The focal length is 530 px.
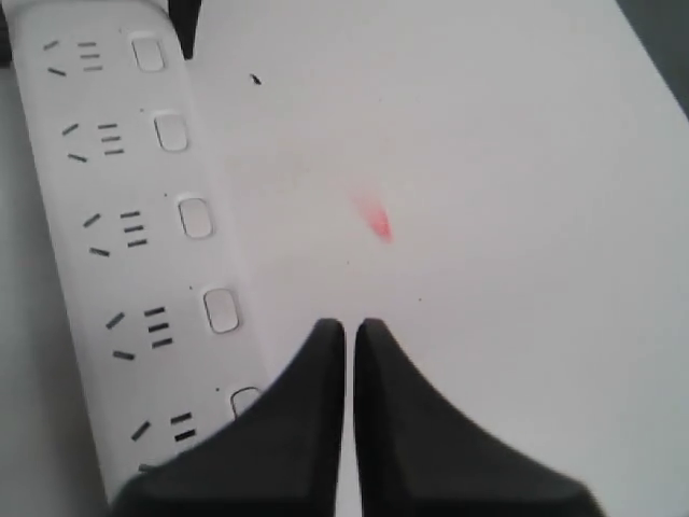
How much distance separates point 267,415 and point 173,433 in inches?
5.60

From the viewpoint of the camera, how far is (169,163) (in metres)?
0.234

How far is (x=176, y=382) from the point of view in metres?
0.205

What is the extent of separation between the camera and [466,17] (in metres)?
0.374

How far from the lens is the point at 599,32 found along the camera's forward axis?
1.366 ft

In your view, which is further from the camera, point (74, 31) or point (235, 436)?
point (74, 31)

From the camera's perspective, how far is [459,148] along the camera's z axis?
0.333 meters

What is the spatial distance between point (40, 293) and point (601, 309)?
303 mm

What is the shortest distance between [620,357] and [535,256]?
77 mm

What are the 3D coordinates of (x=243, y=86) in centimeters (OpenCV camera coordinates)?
(-5.5, -8.2, 29.6)

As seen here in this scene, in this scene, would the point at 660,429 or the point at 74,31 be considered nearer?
the point at 74,31

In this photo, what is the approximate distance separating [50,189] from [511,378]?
243 millimetres

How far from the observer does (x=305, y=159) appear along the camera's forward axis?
0.294 meters

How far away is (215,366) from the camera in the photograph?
0.212 metres

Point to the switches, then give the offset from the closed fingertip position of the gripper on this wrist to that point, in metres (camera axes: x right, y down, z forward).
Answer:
(195,215), offset (-0.066, -0.042, 0.110)

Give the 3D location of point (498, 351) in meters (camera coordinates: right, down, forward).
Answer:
(0.086, 0.065, 0.293)

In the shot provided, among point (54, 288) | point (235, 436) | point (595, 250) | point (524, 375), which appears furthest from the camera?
point (595, 250)

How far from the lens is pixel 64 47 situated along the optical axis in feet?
0.776
